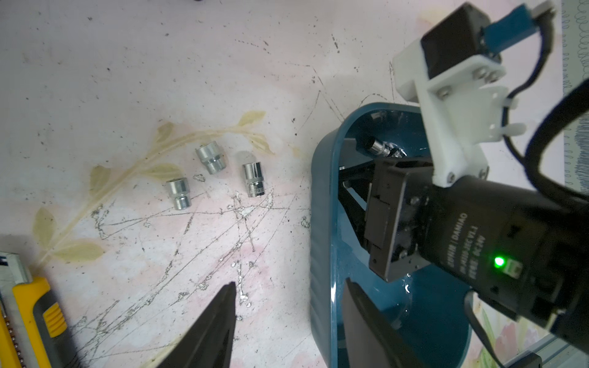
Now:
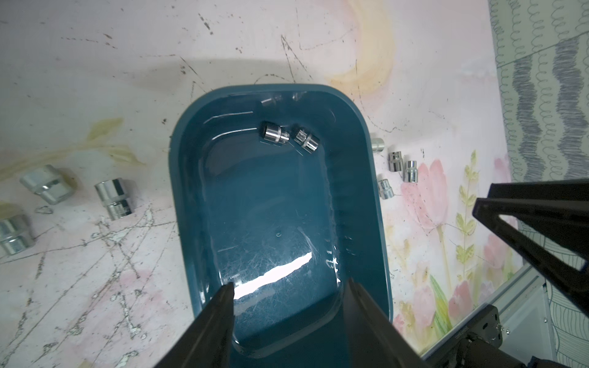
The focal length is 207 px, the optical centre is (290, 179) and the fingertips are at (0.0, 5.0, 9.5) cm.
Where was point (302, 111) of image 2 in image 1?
[399, 132]
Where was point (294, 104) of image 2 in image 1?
[396, 124]
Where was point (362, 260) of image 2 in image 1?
[434, 290]
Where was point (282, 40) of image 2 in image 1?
[389, 66]
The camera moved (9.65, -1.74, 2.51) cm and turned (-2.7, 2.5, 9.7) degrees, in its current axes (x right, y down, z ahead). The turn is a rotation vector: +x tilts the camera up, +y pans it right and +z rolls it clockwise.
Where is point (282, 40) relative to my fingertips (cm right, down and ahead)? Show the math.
Match in image 1: (389, 66)
Lens distortion: small
Without the rotation = (389, 66) rotated by (2.7, -2.5, -9.7) degrees = (360, 41)
Shift in x = 360 - 282 = 78 px
Pixels from centre = 360 - 290 = 70 px
Depth = (focal length * move right - pixels from centre * move ahead) / shift = (207 * 9.65 - 70 * 2.51) / 78 = (1997.55 - 175.7) / 78 = 1821.85 / 78 = 23.4 cm
Right of the camera: about -0.9 cm
Down from the camera: about -14.8 cm
Offset = (right, down, depth) - fingertips = (-0.9, -14.8, 23.4) - (0.0, 5.0, 9.5) = (-0.9, -19.8, 13.9) cm
Would the fingertips close on that exact spot? no
